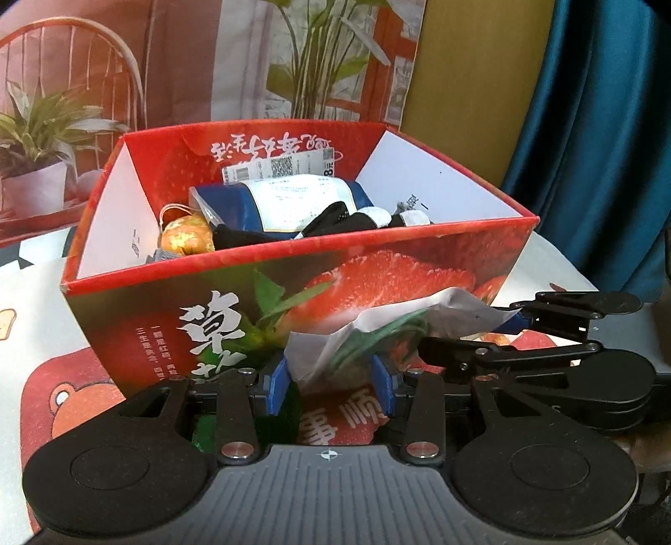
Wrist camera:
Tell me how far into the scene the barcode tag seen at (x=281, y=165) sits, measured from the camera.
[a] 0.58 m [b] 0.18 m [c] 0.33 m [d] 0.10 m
c
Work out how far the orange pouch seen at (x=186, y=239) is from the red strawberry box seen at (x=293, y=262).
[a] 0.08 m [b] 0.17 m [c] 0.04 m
b
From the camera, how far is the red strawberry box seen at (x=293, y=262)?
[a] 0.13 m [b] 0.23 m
a
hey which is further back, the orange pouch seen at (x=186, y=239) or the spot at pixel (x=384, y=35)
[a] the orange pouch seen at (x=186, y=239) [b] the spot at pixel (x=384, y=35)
b
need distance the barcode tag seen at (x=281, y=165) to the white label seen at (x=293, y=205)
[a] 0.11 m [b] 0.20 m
a
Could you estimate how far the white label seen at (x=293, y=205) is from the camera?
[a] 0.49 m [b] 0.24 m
b
